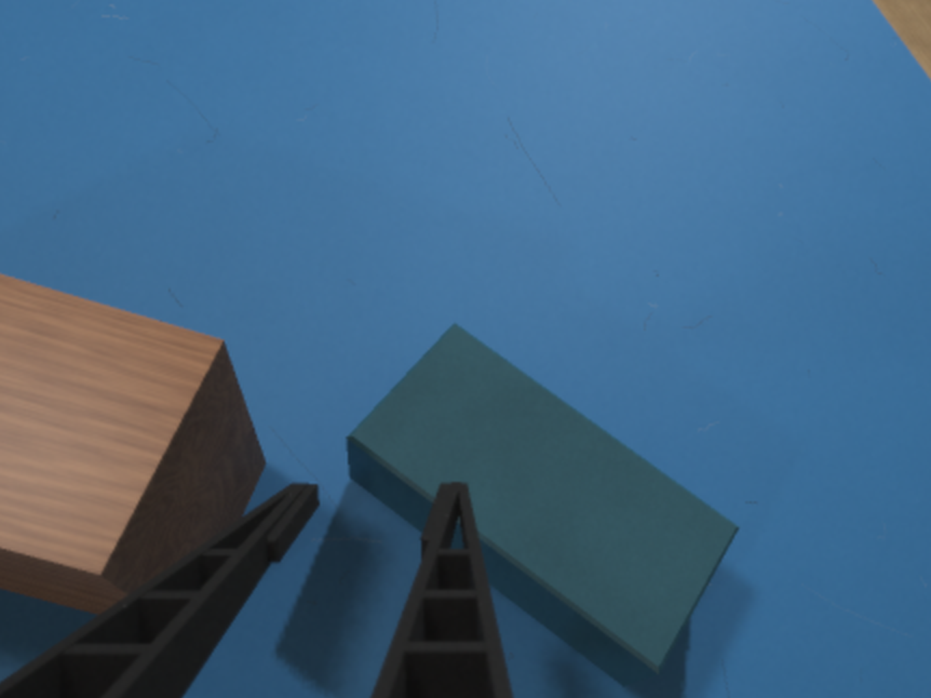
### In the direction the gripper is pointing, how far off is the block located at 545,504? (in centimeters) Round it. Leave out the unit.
3

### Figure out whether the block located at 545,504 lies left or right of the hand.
right

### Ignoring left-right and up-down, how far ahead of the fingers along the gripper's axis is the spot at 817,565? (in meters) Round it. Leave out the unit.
0.07

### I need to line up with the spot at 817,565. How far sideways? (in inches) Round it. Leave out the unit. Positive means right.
4

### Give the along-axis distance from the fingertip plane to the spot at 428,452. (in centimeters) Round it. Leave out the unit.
4

